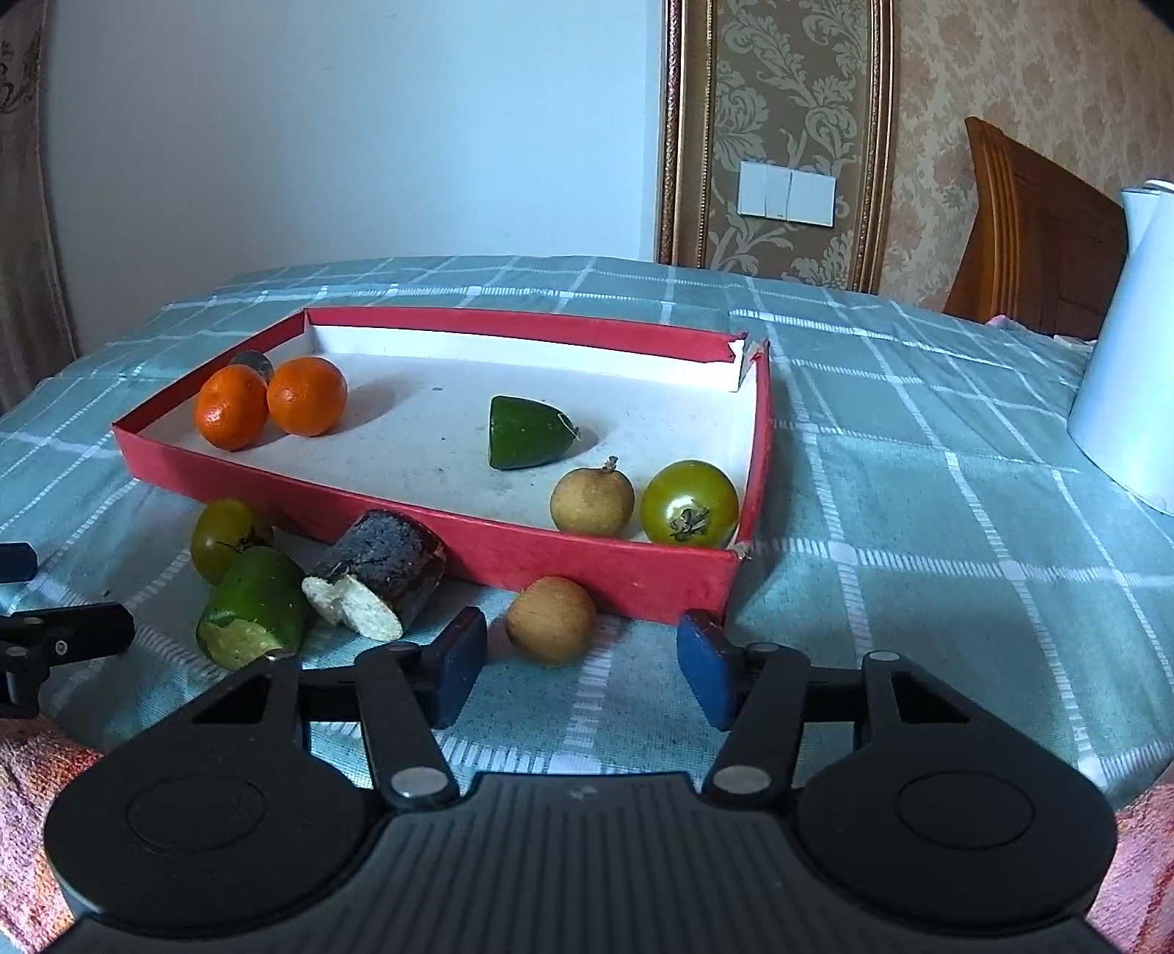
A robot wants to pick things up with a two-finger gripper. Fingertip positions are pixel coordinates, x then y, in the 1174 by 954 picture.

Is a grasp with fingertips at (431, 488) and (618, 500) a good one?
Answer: No

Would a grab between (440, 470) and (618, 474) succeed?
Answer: No

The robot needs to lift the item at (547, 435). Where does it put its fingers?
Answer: [[461, 435], [609, 459]]

